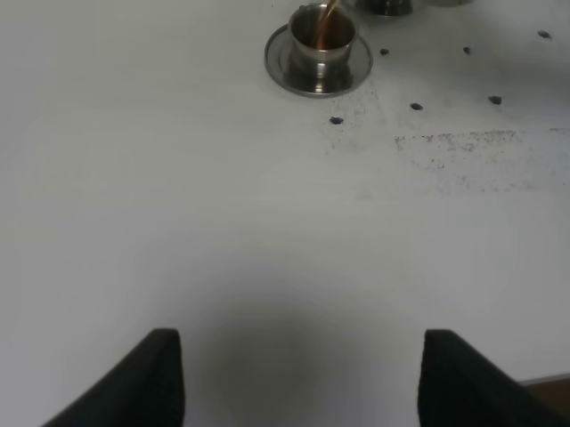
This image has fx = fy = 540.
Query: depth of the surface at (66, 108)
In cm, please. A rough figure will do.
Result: about 44 cm
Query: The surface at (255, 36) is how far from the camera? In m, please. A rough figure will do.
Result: about 0.49 m
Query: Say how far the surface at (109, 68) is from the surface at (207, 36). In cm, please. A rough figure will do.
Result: about 9 cm
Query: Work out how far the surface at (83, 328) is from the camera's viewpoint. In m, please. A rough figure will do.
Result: about 0.34 m
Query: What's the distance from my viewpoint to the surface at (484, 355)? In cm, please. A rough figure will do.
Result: about 35 cm
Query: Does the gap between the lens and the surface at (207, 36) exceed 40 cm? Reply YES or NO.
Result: YES
